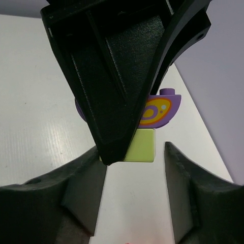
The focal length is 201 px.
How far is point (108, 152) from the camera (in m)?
0.109
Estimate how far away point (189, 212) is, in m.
0.066
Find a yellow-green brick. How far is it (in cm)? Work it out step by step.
Pixel: (140, 145)
Endpoints: (138, 161), (139, 128)
Apparent size = √((139 − 138)² + (161 − 128)²) = 33 px
Actual size ≈ 1.9 cm
Depth = focal length × actual size ÷ apparent size = 201 × 1.9 ÷ 33 = 11.6 cm
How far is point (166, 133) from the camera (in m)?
0.554
